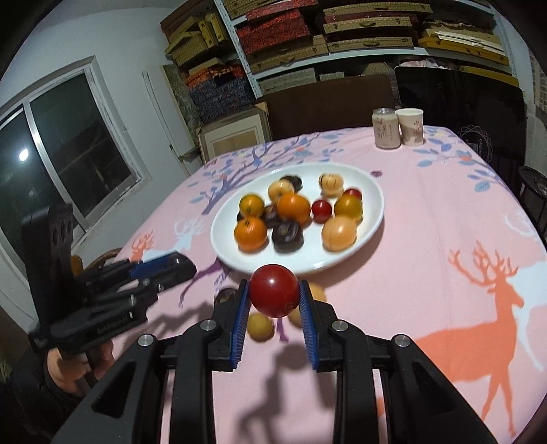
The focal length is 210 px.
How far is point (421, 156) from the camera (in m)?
0.347
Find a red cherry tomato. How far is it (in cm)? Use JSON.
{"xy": [274, 290], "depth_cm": 11.0}
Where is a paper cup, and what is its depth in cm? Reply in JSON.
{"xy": [411, 118], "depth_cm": 34.2}
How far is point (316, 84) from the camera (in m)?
1.044
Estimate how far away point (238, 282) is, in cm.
26.3
